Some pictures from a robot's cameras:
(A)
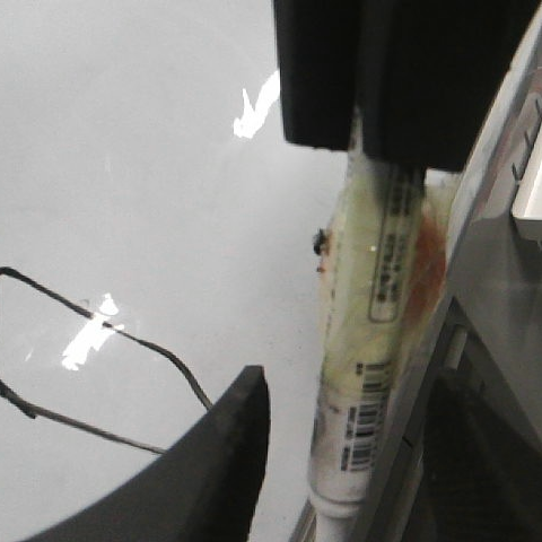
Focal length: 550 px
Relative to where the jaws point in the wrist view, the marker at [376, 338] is 0.7 inches up.
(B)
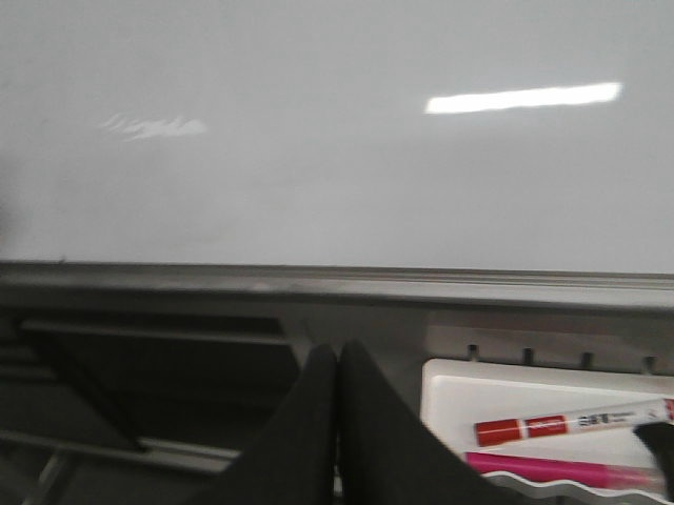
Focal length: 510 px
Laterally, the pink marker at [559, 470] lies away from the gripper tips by 6.0 inches right.
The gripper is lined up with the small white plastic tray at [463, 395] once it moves 4.0 inches right and 7.4 inches down.
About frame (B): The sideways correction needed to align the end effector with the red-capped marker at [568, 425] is 6.6 inches right.
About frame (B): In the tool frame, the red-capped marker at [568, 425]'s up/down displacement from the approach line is 7.4 inches down.
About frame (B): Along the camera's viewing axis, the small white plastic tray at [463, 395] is 16.3 inches out.
